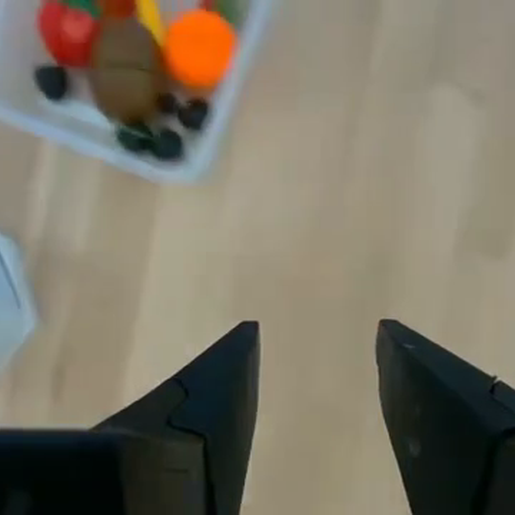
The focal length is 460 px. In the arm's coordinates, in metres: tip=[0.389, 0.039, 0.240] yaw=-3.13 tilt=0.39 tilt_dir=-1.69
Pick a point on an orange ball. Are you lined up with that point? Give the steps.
Orange ball: at (198, 46)
Where the gripper would land: (275, 299)
Gap right in the image ≈ -0.055 m
Gap up in the image ≈ 0.179 m
Image right, in the arm's axes = (cos(yaw), sin(yaw)) = (cos(-3.13), sin(-3.13)) = (-1.000, -0.012)
Image up, in the arm's axes = (-sin(yaw), cos(yaw)) = (0.012, -1.000)
Move = gap right × image right + gap up × image up = -0.055 × (-1.000, -0.012) + 0.179 × (0.012, -1.000) = (0.057, -0.178) m
Goal = tip + move = (0.389, 0.039) + (0.057, -0.178) = (0.446, -0.139) m
Length of the move = √(0.057² + (-0.178)²) = 0.187 m
Lined up (within 0.02 m)? 0.187 ≥ 0.02, so no
